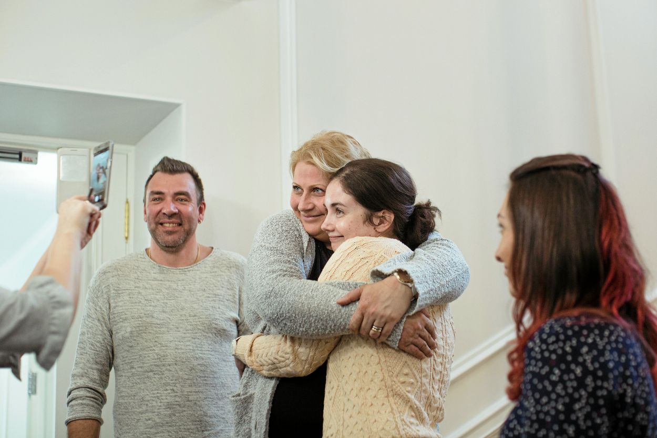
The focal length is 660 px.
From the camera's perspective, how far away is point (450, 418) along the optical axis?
2.63 m

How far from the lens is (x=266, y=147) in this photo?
300 cm

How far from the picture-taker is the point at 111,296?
233 centimetres

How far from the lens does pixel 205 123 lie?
9.49 feet

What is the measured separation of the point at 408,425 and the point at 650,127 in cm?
189

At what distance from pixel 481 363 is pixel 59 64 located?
2103 millimetres

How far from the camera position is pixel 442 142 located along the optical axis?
9.52ft

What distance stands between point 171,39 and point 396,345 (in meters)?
2.02

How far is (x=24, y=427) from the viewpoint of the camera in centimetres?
348

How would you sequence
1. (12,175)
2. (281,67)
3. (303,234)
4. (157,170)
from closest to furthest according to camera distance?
(303,234), (157,170), (281,67), (12,175)

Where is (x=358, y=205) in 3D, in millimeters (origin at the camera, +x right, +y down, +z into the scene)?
(74, -32, 1599)

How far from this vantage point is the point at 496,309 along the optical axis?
275 cm

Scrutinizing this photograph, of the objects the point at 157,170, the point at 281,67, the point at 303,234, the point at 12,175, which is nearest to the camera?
the point at 303,234

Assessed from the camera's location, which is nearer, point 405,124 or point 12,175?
point 405,124

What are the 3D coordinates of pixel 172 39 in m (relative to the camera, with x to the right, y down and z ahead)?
(-0.69, -0.79, 2.89)

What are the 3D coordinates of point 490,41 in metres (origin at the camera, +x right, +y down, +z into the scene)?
(0.72, -0.78, 2.90)

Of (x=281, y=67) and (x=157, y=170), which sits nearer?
(x=157, y=170)

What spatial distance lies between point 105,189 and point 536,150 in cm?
195

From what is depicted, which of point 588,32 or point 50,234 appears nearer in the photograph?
point 588,32

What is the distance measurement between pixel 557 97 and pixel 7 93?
226 centimetres

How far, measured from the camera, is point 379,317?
1.37m

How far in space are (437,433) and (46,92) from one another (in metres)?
2.09

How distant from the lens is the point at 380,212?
1.61 meters
